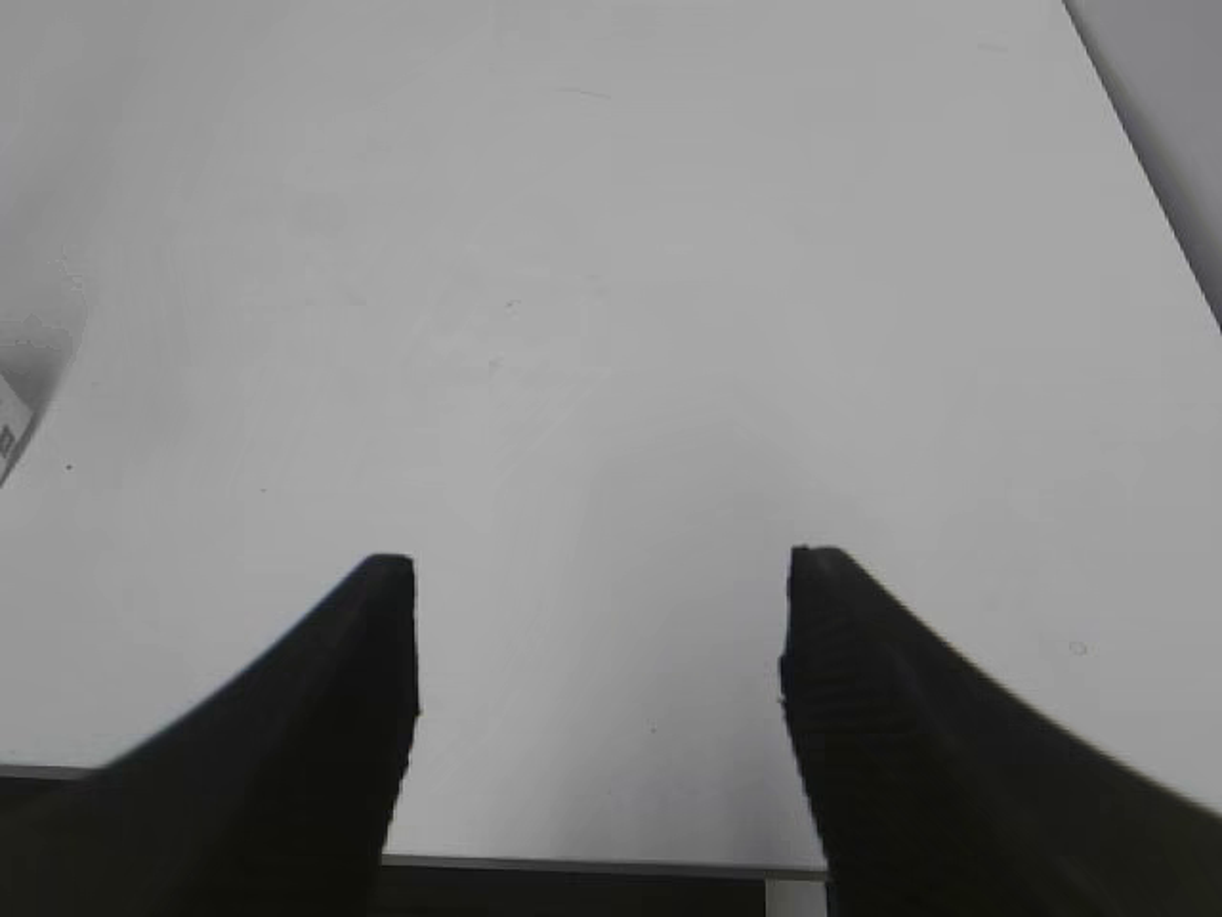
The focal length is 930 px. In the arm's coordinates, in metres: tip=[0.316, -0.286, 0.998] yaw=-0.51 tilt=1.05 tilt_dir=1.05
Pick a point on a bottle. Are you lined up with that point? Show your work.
Bottle: at (14, 432)
Going straight down, the gripper lands at: (587, 910)
Gap right in the picture ~ -0.240 m
Gap up in the picture ~ 0.183 m
Picture right, in the arm's axes = (cos(yaw), sin(yaw)) = (cos(-0.51), sin(-0.51)) = (0.873, -0.488)
Picture up, in the arm's axes = (-sin(yaw), cos(yaw)) = (0.488, 0.873)
Move = gap right * picture right + gap up * picture up = -0.240 * (0.873, -0.488) + 0.183 * (0.488, 0.873) = (-0.120, 0.277) m
Target = tip + move = (0.316, -0.286) + (-0.120, 0.277) = (0.196, -0.009) m
Distance to move = sqrt((-0.120)**2 + 0.277**2) = 0.302 m
Lined up (within 0.02 m)? 0.302 >= 0.02, so no
